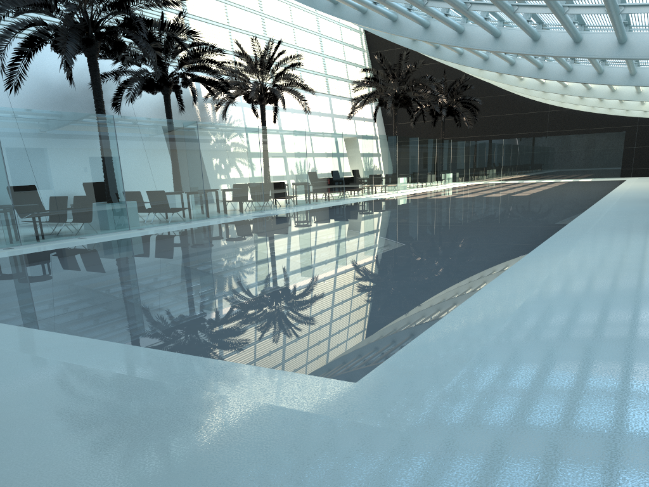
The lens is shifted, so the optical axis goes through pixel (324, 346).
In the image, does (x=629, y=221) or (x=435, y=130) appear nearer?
(x=629, y=221)

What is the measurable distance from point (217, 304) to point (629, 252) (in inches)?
222

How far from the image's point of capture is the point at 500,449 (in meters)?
2.50

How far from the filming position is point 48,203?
38.6ft

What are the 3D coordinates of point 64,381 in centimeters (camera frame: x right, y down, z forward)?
(-168, 23, 358)

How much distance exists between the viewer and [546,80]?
24.1 meters

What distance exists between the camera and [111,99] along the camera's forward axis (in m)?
20.6

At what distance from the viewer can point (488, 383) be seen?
3.26m

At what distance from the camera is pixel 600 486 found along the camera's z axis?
2188 mm

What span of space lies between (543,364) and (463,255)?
4.88 metres

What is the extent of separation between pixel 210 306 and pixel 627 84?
1815 centimetres

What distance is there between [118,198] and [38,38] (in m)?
4.36

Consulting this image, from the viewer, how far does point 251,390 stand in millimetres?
3360

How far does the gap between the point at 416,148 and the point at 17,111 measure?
21.9 metres

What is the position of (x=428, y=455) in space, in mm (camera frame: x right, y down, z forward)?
(464, 489, 2476)

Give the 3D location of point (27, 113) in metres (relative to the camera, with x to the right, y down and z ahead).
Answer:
(-5.99, -4.69, 11.14)

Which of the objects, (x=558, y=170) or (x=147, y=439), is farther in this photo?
(x=558, y=170)

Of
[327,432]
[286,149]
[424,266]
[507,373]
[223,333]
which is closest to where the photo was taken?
[327,432]

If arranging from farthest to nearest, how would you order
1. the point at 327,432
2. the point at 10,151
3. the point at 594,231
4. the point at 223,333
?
the point at 10,151 → the point at 594,231 → the point at 223,333 → the point at 327,432

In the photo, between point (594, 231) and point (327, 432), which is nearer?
point (327, 432)

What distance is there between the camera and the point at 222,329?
15.7ft

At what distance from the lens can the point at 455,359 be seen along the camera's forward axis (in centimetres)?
375

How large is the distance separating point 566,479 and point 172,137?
1454 cm
